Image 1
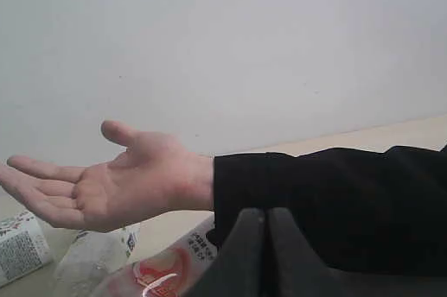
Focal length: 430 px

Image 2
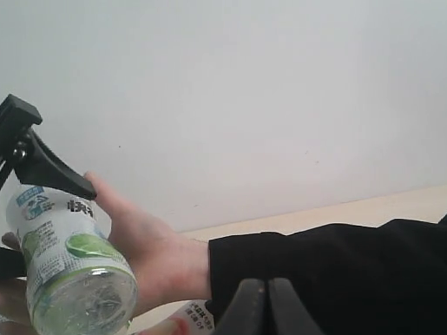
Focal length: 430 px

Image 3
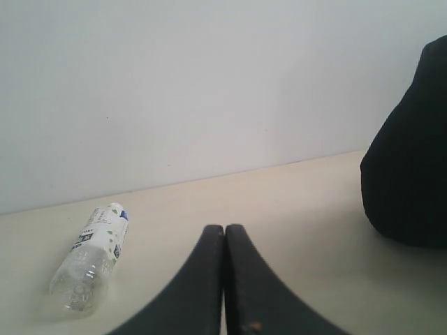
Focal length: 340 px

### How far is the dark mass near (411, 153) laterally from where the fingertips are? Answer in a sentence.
Centering the tool tip on the dark mass near (411, 153) calls for a sideways translation of 0.183 m to the right.

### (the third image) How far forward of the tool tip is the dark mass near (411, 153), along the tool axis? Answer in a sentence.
The fingertips would come level with the dark mass near (411, 153) after a forward move of 0.212 m.

